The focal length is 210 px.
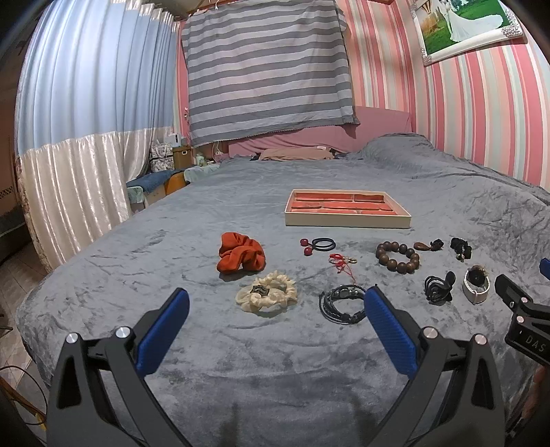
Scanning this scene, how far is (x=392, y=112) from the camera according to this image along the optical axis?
1805 mm

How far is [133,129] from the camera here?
1.590 meters

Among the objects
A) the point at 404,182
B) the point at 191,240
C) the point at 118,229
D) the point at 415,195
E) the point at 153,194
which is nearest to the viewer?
the point at 191,240

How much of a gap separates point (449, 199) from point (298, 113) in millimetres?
1709

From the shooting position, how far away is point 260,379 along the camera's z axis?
173 mm

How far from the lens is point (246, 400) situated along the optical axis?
0.151m

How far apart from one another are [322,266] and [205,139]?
215.6 cm

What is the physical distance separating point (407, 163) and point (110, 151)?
2.091m

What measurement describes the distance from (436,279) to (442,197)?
0.555 m

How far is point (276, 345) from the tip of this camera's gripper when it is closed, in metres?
0.131

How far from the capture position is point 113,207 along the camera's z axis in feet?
4.333

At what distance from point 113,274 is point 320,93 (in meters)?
2.165

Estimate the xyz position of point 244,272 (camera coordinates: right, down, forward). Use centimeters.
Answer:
(-5.5, 8.2, 35.8)

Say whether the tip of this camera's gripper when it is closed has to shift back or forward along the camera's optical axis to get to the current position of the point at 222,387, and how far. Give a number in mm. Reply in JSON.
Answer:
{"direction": "forward", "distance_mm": 33}

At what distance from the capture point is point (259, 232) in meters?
0.504

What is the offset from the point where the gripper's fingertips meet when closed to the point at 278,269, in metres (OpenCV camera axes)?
(0.006, 0.041, 0.230)

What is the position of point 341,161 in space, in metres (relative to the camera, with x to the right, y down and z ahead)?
(0.523, -0.510, 1.579)

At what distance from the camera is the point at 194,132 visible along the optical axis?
2.061 meters

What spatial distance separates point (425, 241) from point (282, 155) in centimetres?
156.9

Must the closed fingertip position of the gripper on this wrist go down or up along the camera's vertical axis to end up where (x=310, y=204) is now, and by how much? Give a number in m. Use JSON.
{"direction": "up", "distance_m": 0.103}

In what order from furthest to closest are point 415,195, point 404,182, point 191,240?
1. point 404,182
2. point 415,195
3. point 191,240

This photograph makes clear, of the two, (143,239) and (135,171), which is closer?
(143,239)

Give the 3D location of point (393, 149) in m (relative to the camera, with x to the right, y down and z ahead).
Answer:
(0.974, -0.635, 1.486)

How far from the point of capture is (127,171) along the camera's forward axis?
1699 millimetres

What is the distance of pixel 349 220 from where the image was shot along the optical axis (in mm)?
494

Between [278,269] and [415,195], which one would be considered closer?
[278,269]
